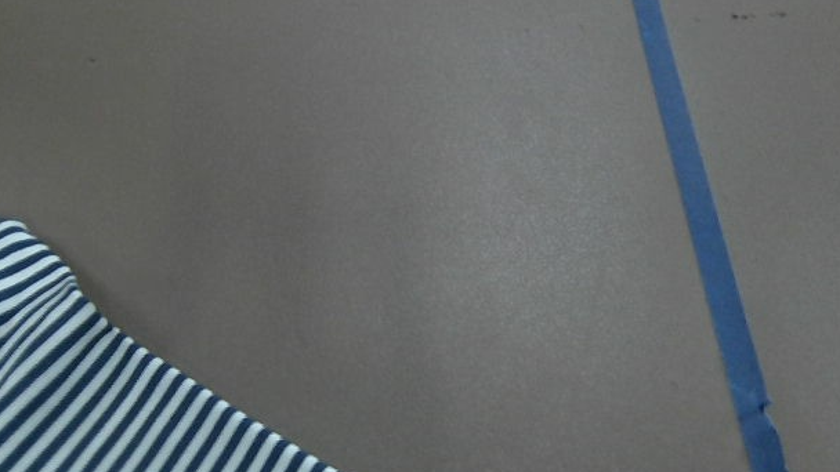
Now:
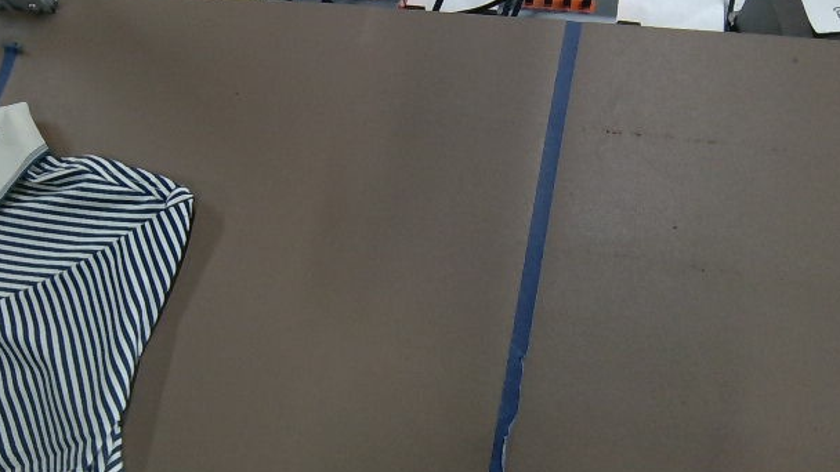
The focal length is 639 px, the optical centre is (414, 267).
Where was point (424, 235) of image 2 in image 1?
[493, 225]
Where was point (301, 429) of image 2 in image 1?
out of view
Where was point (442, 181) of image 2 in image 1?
[495, 135]
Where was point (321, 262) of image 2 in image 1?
[311, 311]
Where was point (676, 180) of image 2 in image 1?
out of view
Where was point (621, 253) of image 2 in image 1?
[837, 189]
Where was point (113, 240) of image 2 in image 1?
out of view
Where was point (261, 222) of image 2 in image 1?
[177, 262]
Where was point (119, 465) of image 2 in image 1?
out of view
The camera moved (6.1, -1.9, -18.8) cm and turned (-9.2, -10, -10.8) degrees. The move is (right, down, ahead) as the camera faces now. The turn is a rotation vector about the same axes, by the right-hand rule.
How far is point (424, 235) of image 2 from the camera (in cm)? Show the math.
Same point in image 1: (493, 225)
Lens distortion: small
Corrected for the turn = (493, 225) rotated by (9.2, 10, 10.8) degrees = (630, 144)
Parallax in x = 630 − 424 = 206 px
Pixels from centre = 630 − 414 = 216 px
Depth = (focal length × move right − pixels from centre × move ahead) ÷ parallax = (639 × 6.1 − 216 × (-18.8)) ÷ 206 = (3897.9 − (-4060.8)) ÷ 206 = 7958.7 ÷ 206 = 38.6 cm
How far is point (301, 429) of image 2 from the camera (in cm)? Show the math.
Same point in image 1: out of view, so can't triangulate
Depth ≈ 36.2 cm
